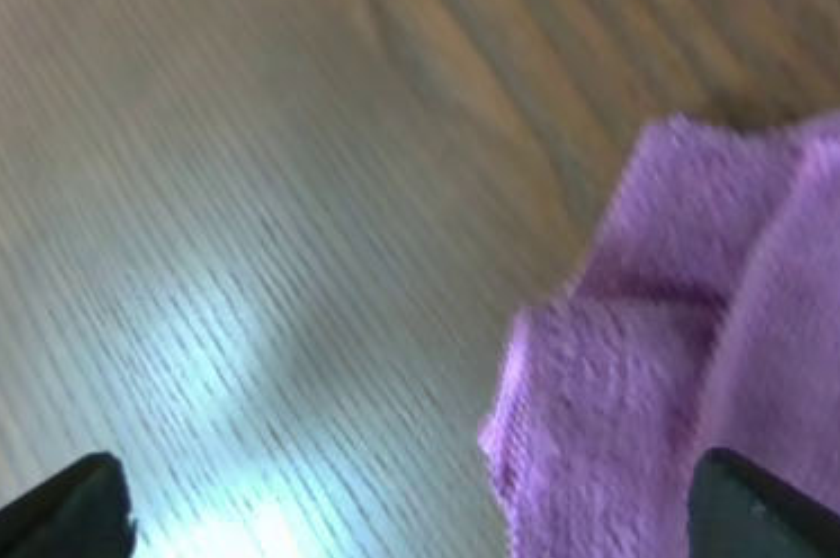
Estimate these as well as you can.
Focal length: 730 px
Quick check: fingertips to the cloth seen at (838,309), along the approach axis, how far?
~5.1 centimeters.
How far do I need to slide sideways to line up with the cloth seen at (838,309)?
8.5 centimeters right.
